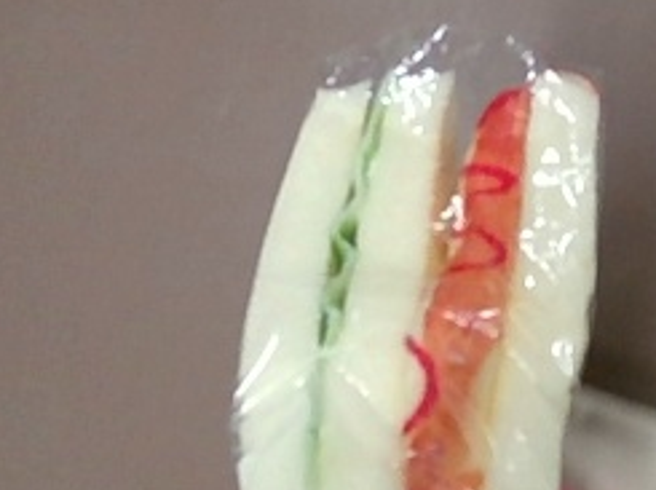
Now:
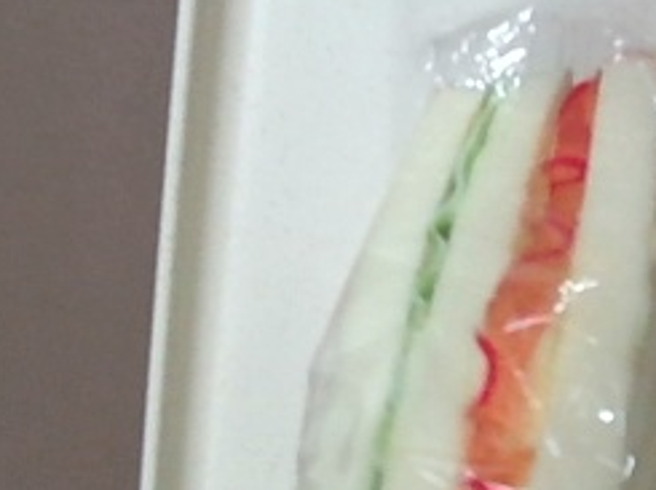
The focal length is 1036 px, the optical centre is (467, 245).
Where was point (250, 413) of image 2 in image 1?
out of view
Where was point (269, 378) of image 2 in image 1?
out of view
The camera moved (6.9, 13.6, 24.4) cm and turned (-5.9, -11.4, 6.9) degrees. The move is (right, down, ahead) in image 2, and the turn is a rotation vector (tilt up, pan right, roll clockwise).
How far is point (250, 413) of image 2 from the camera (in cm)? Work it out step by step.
Same point in image 1: out of view, so can't triangulate
Depth ≈ 22.6 cm
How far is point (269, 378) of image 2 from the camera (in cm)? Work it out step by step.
Same point in image 1: out of view, so can't triangulate
Depth ≈ 22.2 cm
